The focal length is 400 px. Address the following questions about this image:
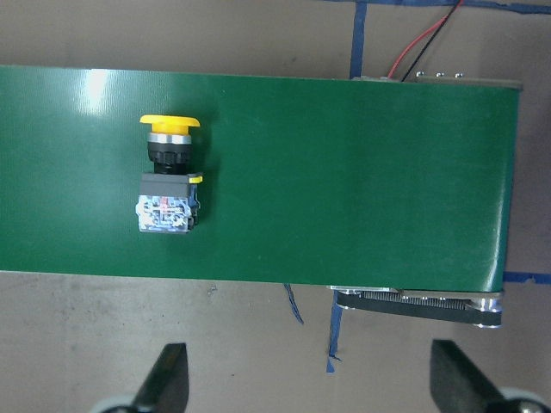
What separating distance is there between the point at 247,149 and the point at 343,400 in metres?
0.260

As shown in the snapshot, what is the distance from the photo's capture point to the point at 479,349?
38.0 cm

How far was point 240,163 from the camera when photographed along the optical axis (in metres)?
0.294

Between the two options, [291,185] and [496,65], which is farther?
[496,65]

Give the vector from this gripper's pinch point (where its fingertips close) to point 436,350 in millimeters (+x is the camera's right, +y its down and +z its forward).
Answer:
(44, -7, -21)

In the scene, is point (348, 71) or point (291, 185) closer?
point (291, 185)

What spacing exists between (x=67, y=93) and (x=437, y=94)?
0.877ft

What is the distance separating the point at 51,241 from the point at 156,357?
152 mm

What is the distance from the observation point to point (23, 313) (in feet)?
1.231

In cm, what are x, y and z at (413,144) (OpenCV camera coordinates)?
(9.9, -4.5, 29.2)

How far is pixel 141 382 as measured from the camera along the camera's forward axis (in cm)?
38.1

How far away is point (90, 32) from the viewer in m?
0.352

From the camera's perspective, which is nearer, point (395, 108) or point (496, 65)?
point (395, 108)

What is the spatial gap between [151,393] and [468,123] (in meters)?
0.274

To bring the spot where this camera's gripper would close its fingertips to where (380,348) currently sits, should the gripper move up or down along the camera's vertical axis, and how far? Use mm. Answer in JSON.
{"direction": "down", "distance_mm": 77}

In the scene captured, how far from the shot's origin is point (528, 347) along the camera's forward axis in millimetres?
380

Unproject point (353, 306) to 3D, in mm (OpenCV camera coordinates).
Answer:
(63, 83, 331)

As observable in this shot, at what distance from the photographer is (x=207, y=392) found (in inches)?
15.05

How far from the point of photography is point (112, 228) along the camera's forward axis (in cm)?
29.7

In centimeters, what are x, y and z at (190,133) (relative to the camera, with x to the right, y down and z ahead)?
(-6.3, -5.3, 29.2)

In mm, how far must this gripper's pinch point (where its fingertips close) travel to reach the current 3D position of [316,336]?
229

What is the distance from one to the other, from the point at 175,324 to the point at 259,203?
0.162m

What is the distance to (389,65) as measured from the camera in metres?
0.356

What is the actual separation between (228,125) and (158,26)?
0.135 meters

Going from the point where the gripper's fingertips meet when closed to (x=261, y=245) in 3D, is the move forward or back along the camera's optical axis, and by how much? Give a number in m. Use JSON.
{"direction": "forward", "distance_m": 0.138}
